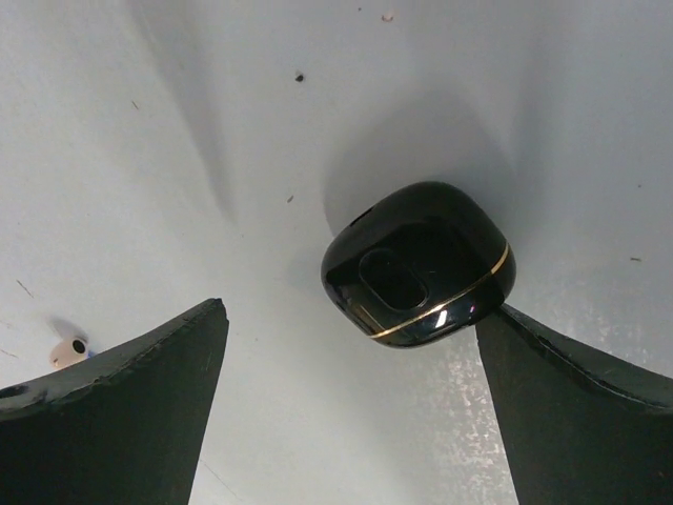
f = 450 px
Query: Let me know the depth of the glossy black charging case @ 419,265. Tell me briefly.
Result: 4.7 in, roughly.
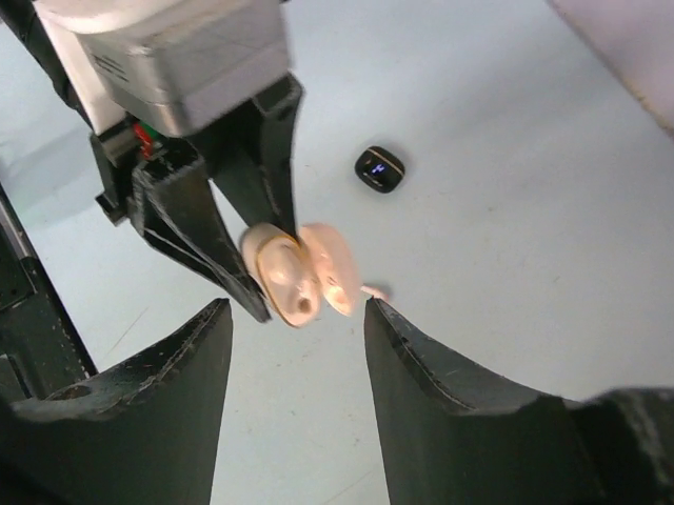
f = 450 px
Query: Let me know the depth of the lid @ 334,265. Tell me briefly.
Result: 7.8 in, roughly.
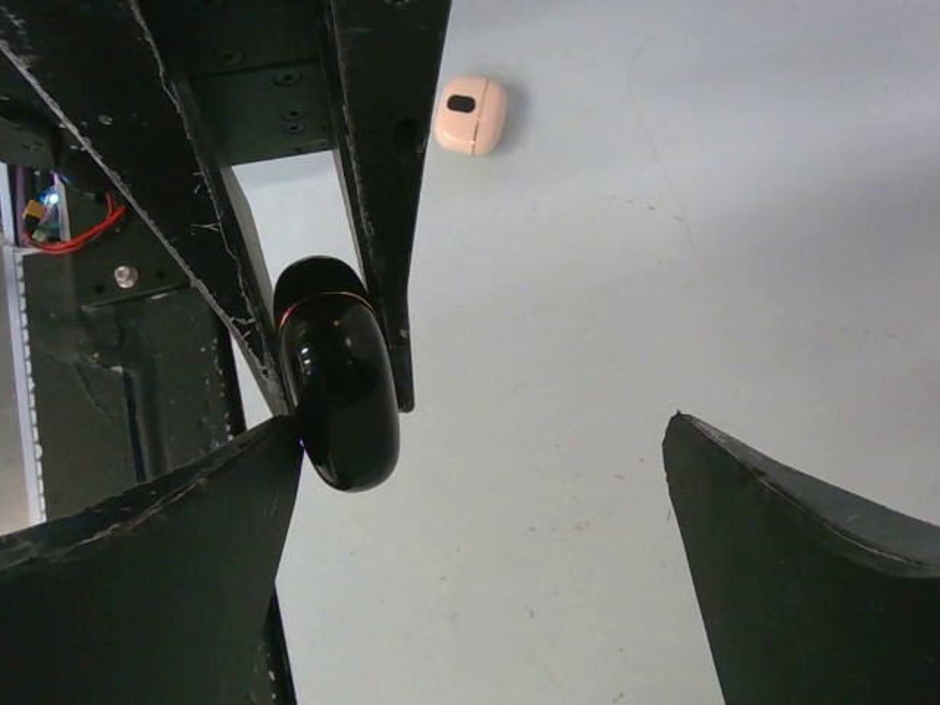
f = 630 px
Query: Let me know the depth of the black earbud. Tell me briefly.
Result: 5.2 in, roughly.
